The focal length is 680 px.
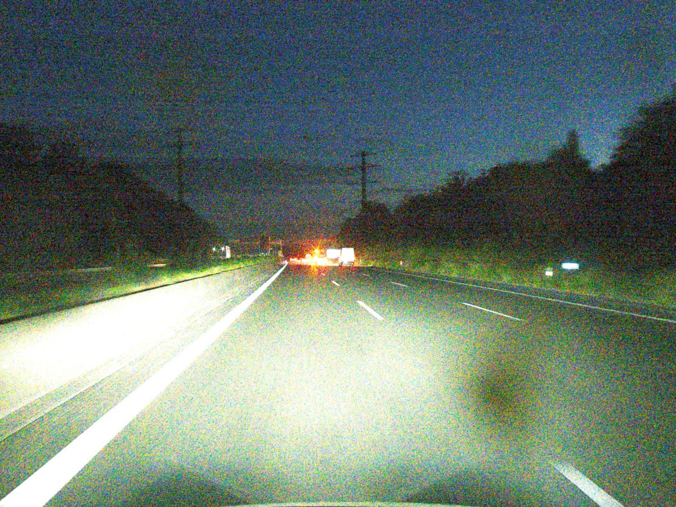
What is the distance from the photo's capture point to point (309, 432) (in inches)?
228

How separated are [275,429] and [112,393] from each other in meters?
2.42

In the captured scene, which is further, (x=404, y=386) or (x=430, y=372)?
(x=430, y=372)

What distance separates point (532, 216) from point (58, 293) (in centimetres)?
4433

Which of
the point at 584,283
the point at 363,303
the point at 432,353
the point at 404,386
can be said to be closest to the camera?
the point at 404,386

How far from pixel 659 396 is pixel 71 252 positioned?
7779 cm

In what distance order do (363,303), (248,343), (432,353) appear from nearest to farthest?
(432,353) → (248,343) → (363,303)

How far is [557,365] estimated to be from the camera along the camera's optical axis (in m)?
9.83

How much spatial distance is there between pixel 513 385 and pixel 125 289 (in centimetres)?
752

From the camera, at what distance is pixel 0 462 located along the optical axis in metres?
4.93

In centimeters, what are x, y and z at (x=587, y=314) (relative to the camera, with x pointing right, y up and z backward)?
(666, -156, -1840)

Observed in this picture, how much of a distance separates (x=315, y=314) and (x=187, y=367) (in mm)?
8424

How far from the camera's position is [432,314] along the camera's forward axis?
58.3ft

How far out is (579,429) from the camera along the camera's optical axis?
6.13m

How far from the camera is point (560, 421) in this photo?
21.1ft

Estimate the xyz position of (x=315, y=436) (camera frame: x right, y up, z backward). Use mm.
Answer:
(-187, -1455, -5691)

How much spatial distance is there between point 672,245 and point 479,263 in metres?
18.2

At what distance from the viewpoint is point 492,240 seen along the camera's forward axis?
59010mm

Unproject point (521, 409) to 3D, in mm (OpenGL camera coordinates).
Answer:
(1850, -1503, -6943)

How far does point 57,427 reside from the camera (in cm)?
592

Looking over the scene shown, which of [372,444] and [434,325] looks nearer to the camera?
[372,444]

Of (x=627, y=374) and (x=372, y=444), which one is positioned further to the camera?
(x=627, y=374)

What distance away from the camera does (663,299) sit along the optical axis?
23.7 metres
